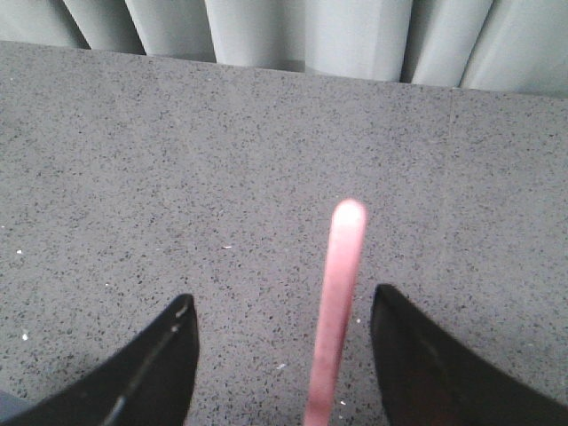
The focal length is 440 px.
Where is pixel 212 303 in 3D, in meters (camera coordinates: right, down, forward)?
(-0.048, 0.071, 0.306)

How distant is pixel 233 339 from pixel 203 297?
38mm

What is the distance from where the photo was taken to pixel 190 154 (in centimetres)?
38.2

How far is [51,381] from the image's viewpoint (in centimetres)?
28.5

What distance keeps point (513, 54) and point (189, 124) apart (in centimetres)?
28.3

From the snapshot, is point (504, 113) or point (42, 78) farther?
point (42, 78)

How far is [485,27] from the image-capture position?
1.181 ft

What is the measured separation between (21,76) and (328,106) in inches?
12.61

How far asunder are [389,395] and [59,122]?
411 millimetres

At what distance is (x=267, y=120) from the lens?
39.8 cm

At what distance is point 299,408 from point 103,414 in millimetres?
225

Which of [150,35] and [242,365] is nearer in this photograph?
[242,365]

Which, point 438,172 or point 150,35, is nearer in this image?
point 438,172

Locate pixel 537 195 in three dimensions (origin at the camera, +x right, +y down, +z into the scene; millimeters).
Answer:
(194, -5, 334)

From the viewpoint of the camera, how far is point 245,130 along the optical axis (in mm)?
393

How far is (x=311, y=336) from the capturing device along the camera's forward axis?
0.288 meters

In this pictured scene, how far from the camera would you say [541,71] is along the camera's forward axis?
38.5 cm

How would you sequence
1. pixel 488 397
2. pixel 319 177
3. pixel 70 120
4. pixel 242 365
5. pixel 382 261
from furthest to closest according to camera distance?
pixel 70 120 > pixel 319 177 > pixel 382 261 > pixel 242 365 > pixel 488 397

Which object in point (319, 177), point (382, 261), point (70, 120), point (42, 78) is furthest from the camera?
point (42, 78)

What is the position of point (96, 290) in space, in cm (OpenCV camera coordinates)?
(-13.4, 6.4, 31.8)

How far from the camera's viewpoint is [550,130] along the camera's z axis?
36.6 centimetres

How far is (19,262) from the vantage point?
33.6 centimetres

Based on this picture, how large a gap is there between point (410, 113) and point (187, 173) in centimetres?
20.2
